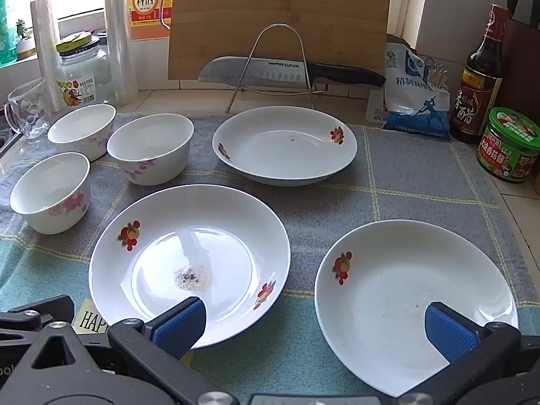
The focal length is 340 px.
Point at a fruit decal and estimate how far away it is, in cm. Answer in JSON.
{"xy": [342, 265], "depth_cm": 29.6}
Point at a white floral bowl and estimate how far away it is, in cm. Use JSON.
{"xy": [52, 195], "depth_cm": 33.0}
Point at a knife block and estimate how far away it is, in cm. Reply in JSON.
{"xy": [535, 55], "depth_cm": 41.8}
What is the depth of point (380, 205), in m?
0.391
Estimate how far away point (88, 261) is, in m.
0.291
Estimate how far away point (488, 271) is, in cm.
29.2
